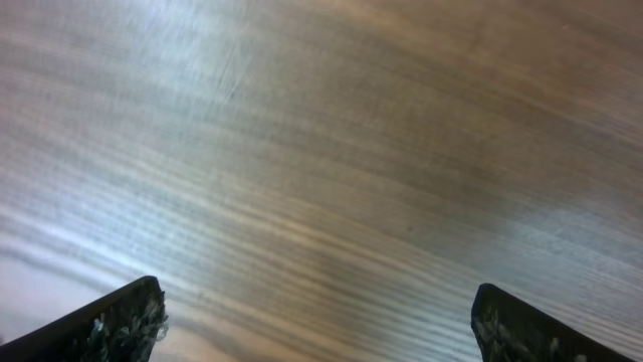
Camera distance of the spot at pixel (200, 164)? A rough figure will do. About 0.22 metres.
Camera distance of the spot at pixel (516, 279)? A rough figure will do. About 0.24 metres.
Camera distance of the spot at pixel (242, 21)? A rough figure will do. About 0.20 metres.
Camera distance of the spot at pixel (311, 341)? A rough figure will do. About 0.25 metres.
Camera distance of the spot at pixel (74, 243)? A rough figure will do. About 0.23 metres.
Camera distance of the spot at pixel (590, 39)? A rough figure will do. About 0.21 metres.
